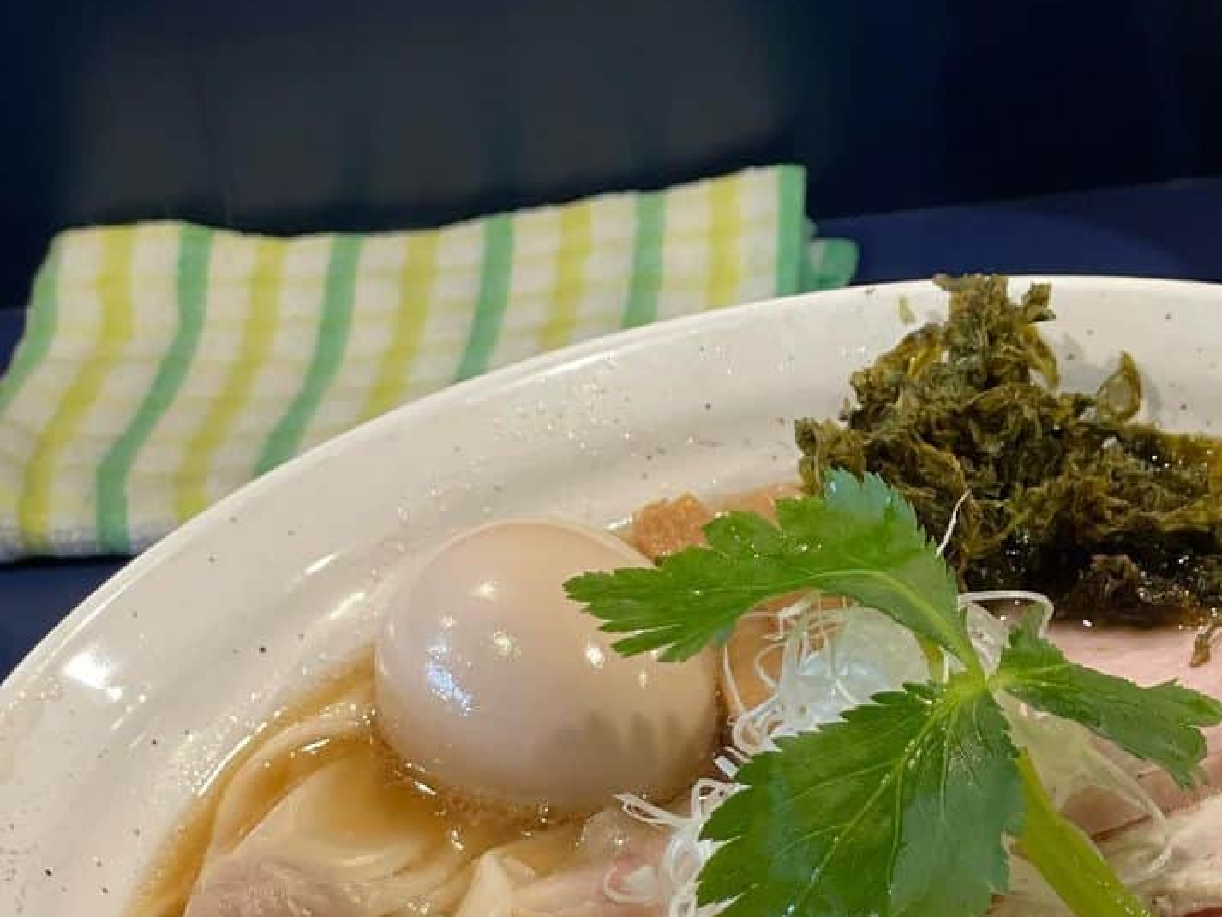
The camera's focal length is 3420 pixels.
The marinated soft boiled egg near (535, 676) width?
5 centimetres
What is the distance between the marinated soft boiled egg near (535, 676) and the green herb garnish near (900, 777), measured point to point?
8 centimetres
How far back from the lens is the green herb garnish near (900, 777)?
40 centimetres
